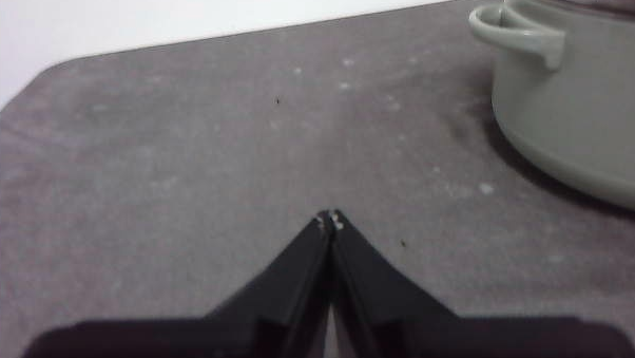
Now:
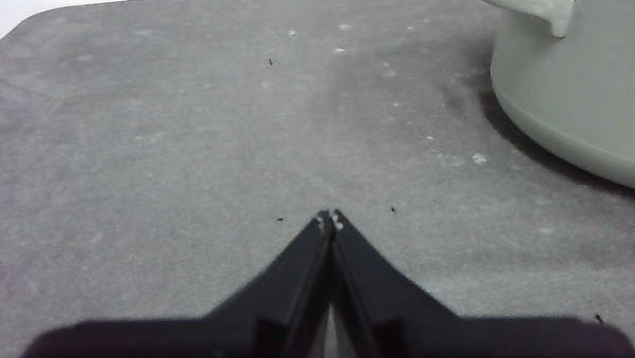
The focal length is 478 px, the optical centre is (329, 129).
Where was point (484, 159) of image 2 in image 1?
[491, 189]
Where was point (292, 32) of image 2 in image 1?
[298, 70]
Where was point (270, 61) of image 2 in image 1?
[278, 100]
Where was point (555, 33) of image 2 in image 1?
[549, 67]
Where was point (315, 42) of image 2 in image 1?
[321, 79]
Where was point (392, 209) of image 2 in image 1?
[402, 244]
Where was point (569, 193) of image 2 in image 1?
[576, 220]
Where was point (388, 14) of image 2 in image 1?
[390, 47]
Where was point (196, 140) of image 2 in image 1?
[209, 184]
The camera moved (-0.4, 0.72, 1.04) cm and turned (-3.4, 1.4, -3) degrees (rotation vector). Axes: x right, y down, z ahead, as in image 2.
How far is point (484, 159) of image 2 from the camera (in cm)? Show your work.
In image 1: (491, 189)
Lens distortion: small
With the camera's turn undone = (491, 189) rotated by (3.4, -1.4, 3) degrees = (475, 168)
Disparity in x = 475 − 484 = -9 px, too small to triangulate
Depth ≈ 35.2 cm
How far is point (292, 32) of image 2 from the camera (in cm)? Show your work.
In image 1: (298, 70)
Lens distortion: small
With the camera's turn undone = (298, 70) rotated by (3.4, -1.4, 3) degrees = (290, 39)
Disparity in y = 39 − 32 = 7 px, too small to triangulate
Depth ≈ 58.8 cm
